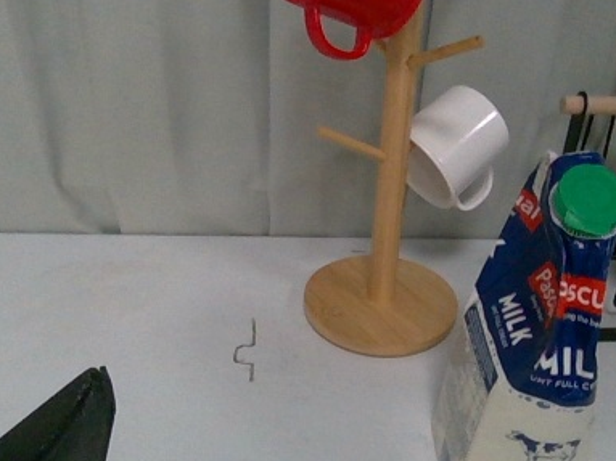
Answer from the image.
[request] Sideways move to line up with the wooden mug tree, please. Report lengths in inches.
[reply] 2.0 to the right
[request] Horizontal and vertical move so the jaws point at the milk carton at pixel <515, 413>? Report lengths in inches.
[reply] 3.7 to the right, 6.2 down
[request] How far is the milk carton from where the picture was taken? Report lengths in inches.
[reply] 12.2
[request] How far must the fingertips go to be at the cup at pixel <460, 134>? Report lengths in inches.
[reply] 15.1
